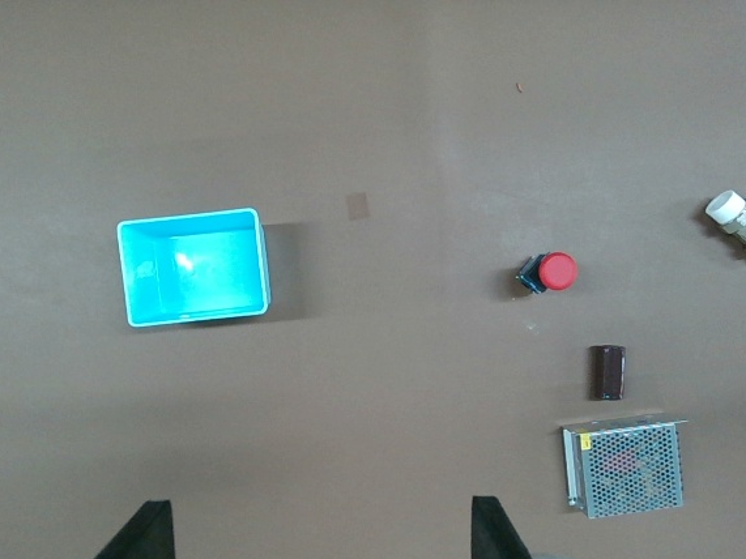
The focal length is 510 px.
**Question:** Robot self-check: advance 610 millimetres in gripper direction; still short of the red cap? Yes or no?
**Answer:** No.

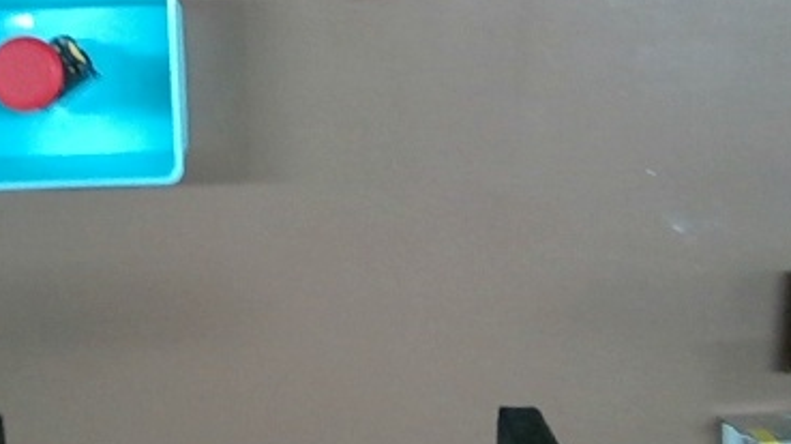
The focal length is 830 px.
**Question:** Robot self-check: advance 660 millimetres in gripper direction; still short of the red cap? Yes or no?
**Answer:** No.

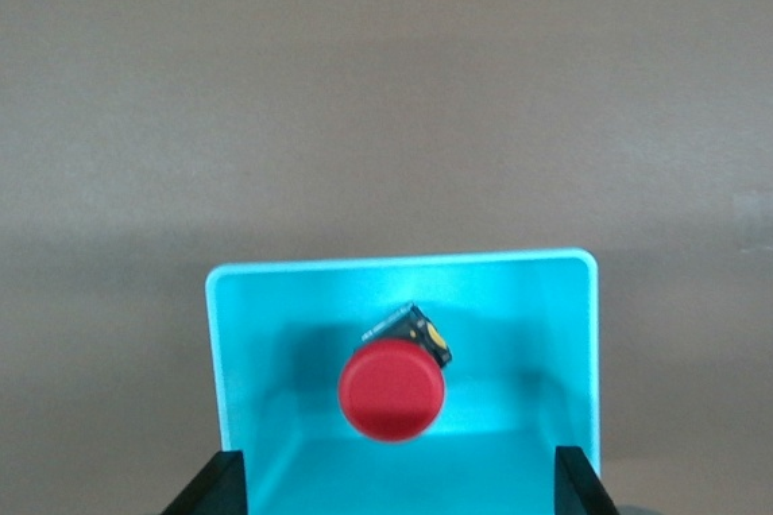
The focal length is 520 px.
**Question:** Robot self-check: advance 50 millimetres in gripper direction; still short of the red button? Yes or no?
**Answer:** No.

